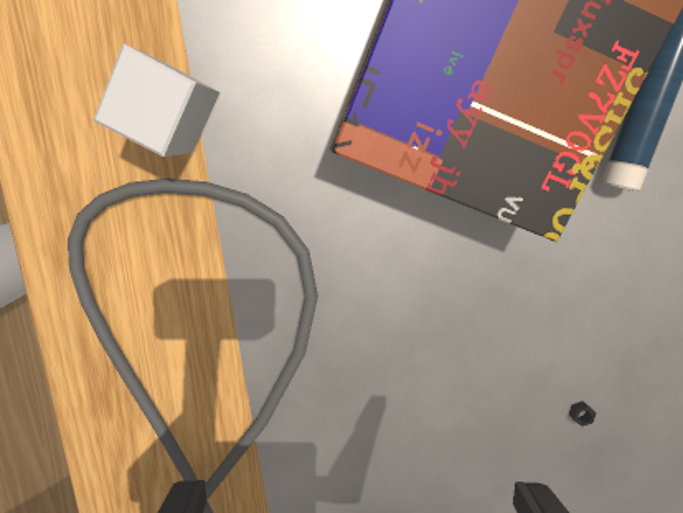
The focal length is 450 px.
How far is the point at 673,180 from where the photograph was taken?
20.1 cm

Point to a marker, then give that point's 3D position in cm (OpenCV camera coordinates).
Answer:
(662, 84), at (12.2, -6.6, 17.7)

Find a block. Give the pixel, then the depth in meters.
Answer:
(155, 104), 0.144 meters

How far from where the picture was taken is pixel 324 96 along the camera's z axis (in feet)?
0.603

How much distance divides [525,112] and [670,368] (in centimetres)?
15.5

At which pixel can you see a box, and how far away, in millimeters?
(515, 61), 153 millimeters

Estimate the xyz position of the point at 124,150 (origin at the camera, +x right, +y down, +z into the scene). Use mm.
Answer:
(-92, -45, 186)

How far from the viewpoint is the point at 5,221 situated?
1.672ft

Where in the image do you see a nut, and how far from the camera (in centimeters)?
[583,418], 22.9 centimeters

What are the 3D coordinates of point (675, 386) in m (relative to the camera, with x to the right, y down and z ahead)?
(0.161, 0.063, 0.229)

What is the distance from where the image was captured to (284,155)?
0.189m

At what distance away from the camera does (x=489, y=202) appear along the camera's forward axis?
165 mm

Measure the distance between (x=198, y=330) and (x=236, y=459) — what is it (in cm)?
6.7

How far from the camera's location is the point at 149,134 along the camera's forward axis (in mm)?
147

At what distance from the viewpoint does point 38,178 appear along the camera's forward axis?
18.7 cm

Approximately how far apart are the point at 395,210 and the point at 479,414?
0.366ft

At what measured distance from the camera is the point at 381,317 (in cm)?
21.2

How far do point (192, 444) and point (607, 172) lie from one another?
228 mm
